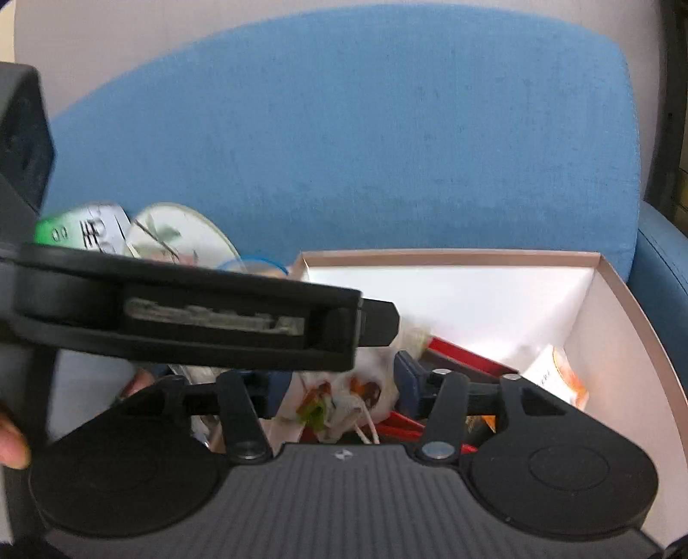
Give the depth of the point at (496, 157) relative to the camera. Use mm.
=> 224 mm
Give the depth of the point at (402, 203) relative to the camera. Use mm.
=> 253 mm
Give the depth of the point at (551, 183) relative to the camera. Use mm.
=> 217 mm
